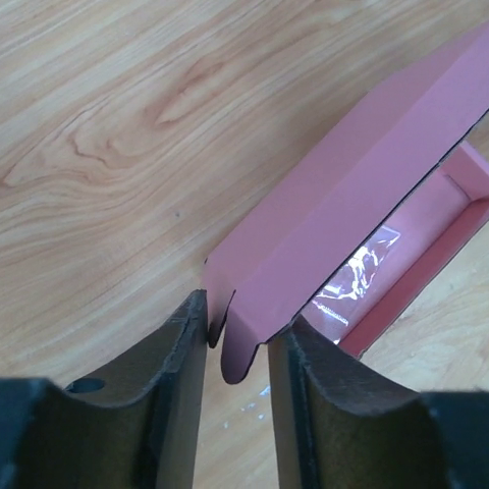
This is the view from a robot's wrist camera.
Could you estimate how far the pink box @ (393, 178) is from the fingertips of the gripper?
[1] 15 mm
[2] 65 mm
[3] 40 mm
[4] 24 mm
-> [2]
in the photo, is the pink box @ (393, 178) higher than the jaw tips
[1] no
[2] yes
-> [2]
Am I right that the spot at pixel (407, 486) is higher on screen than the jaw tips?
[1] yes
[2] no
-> [2]
